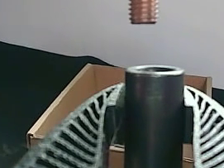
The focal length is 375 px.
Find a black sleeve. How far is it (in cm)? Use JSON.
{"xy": [153, 124], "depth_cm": 12.3}
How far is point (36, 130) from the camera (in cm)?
33.1
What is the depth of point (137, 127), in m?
0.124
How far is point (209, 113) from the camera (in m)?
0.121
